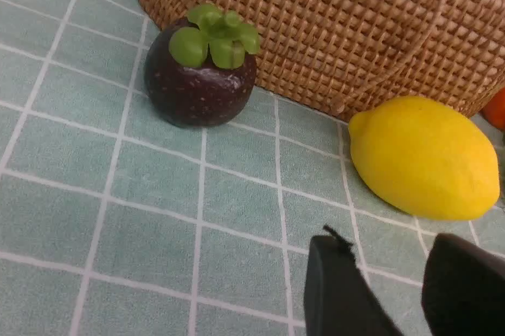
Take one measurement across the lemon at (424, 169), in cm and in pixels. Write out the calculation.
Physical size ≈ 7.1 cm
Edges: (424, 98), (424, 218)
Size in the image = 218 - 98 = 120 px
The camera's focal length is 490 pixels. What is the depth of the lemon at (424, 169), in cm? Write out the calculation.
Depth = focal length × physical size / size in the image = 490 × 7.1 / 120 = 29.0 cm
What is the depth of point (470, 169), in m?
0.267
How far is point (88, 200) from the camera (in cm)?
22.7
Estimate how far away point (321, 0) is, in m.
0.273
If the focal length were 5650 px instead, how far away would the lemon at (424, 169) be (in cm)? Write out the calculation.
Depth = focal length × physical size / size in the image = 5650 × 7.1 / 120 = 334.3 cm
